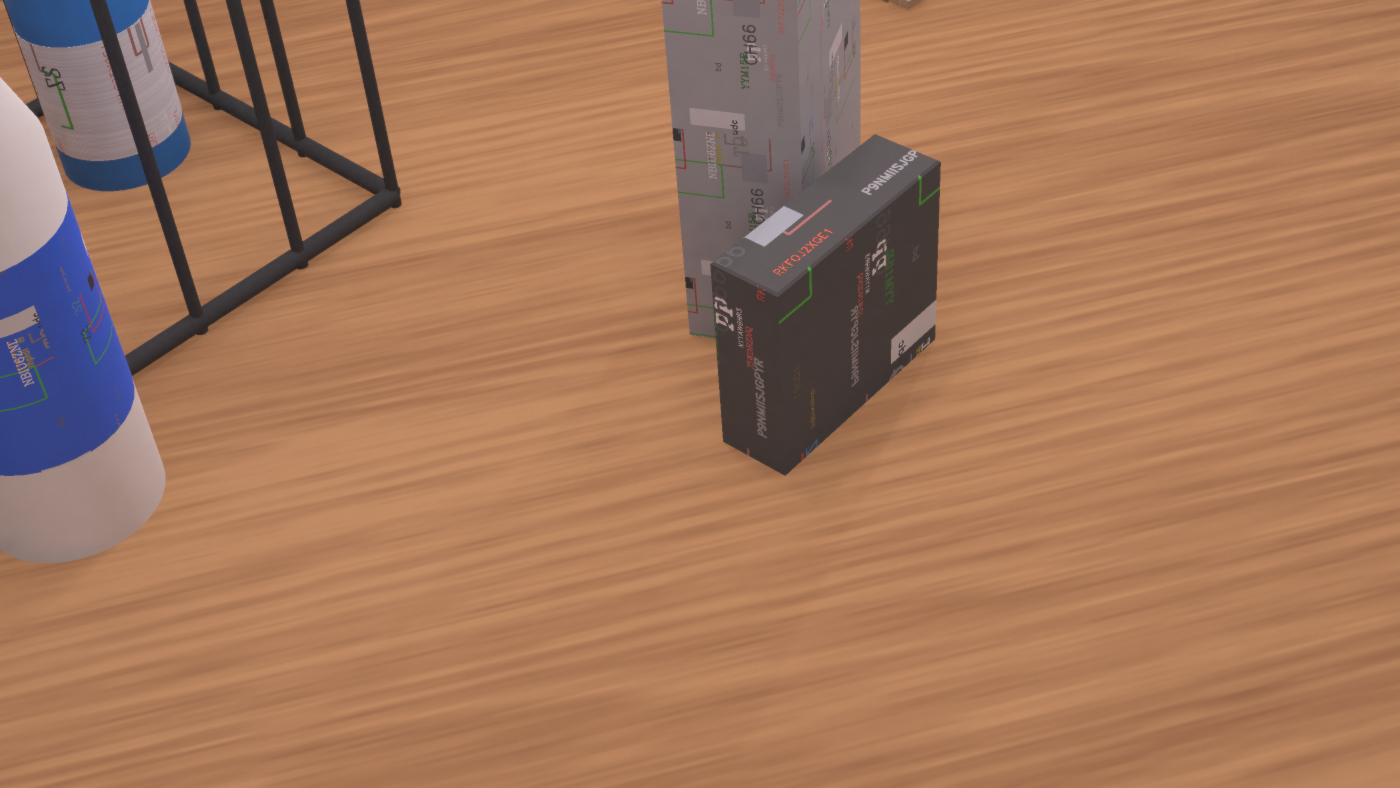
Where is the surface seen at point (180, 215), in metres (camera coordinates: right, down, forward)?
(-0.204, -0.070, 0.745)

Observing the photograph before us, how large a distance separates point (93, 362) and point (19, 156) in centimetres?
7.5

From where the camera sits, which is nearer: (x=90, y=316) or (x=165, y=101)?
(x=90, y=316)

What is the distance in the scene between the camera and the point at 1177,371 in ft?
2.118

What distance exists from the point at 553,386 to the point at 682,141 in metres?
0.101

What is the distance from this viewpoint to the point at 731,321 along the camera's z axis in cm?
59.1

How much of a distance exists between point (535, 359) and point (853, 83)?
14.9cm

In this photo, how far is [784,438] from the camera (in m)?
0.608

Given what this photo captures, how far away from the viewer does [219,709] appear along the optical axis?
22.18 inches

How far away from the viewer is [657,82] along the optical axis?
2.603 feet

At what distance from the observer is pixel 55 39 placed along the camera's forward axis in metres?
0.712

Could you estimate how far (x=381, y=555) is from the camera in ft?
1.986

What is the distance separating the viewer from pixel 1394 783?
0.520 metres

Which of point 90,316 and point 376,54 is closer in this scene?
point 90,316

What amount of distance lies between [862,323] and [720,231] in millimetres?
59

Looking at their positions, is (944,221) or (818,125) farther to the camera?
(944,221)

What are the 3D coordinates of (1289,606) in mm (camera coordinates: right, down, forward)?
(176, 63, 568)
